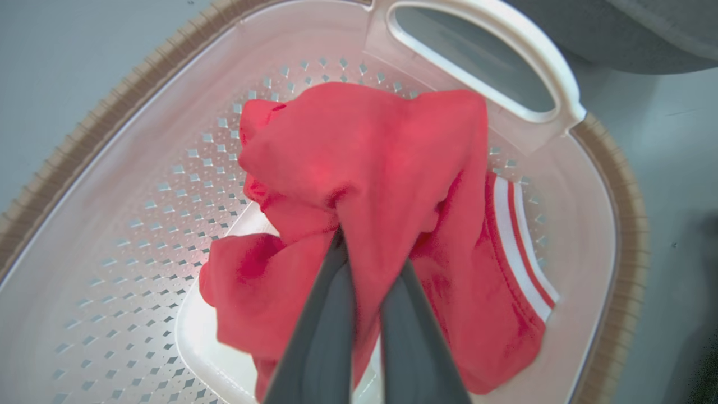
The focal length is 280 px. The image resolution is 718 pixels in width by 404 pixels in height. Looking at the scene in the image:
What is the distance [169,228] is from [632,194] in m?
0.25

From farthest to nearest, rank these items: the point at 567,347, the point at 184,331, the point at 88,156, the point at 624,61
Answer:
1. the point at 624,61
2. the point at 184,331
3. the point at 567,347
4. the point at 88,156

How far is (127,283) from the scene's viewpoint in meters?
0.15

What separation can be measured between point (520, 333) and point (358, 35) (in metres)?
0.19

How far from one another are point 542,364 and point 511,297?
35 mm

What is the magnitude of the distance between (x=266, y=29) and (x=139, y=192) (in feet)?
0.34

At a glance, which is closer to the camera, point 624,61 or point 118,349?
point 118,349

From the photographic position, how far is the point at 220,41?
12.7 cm

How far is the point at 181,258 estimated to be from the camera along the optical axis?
0.18 m

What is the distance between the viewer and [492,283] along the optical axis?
15.0cm

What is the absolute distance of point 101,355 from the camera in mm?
147

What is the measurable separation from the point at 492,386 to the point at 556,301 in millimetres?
59

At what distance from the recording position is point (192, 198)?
169mm

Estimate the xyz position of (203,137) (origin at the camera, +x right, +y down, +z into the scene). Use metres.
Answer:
(-0.087, -0.031, 0.152)

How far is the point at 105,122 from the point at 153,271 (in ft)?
0.34

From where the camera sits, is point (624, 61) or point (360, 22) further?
point (624, 61)

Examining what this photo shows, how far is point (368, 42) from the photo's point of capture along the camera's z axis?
155mm

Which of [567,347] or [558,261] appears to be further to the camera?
[558,261]

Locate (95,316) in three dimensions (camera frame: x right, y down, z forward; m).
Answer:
(-0.143, 0.066, 0.142)

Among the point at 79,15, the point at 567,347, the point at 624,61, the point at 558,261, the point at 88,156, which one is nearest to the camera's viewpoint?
the point at 88,156

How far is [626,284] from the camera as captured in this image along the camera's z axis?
12.1 centimetres

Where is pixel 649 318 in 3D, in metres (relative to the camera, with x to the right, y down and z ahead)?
(0.294, 0.127, 0.262)

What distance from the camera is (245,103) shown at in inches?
6.25
